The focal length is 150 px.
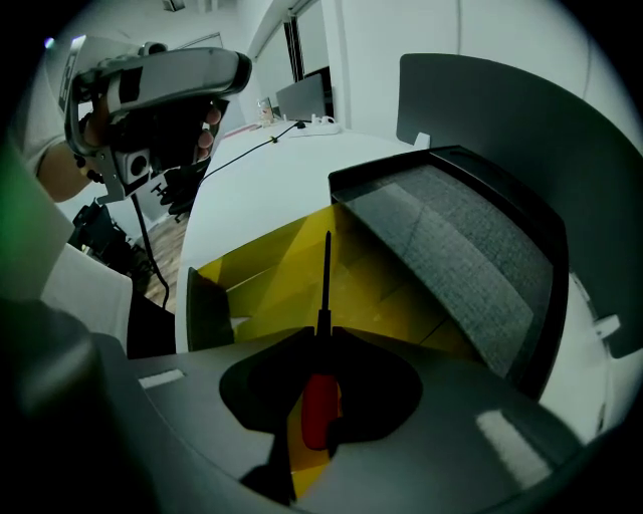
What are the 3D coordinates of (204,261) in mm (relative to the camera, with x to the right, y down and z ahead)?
(-174, 10, 189)

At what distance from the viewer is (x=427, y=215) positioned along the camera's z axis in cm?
10.6

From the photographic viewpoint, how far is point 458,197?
0.115 meters

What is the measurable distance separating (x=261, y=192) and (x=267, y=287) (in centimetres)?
20.9

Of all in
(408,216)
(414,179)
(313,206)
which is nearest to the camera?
(408,216)

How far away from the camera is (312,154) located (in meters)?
0.363

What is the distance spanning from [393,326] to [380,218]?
0.296 ft

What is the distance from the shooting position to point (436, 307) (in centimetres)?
11.4

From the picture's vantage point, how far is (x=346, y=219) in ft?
0.534

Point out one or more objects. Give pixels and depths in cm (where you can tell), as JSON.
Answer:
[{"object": "thin dark shaft", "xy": [326, 282]}, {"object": "open yellow drawer", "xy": [266, 265], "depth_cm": 15.9}, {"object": "red handle", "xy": [316, 408]}]

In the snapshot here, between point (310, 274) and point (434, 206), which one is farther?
point (310, 274)

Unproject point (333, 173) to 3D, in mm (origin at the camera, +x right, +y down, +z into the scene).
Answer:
(8, -72, 124)

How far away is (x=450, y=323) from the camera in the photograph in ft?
0.339

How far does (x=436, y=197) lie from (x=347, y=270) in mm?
113

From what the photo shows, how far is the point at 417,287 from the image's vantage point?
128 millimetres

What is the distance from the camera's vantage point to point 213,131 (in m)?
0.090

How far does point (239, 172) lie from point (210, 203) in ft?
0.476

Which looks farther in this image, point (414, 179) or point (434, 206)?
point (414, 179)
